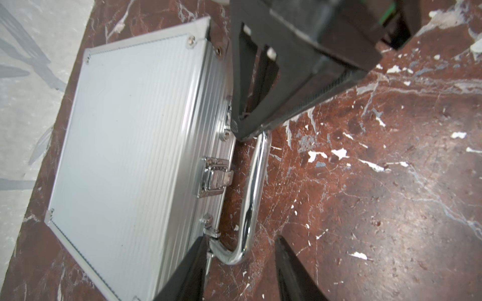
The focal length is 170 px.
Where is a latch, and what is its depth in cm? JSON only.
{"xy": [216, 180], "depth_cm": 13.9}
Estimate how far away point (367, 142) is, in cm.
15.2
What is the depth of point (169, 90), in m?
0.14
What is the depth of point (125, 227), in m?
0.14
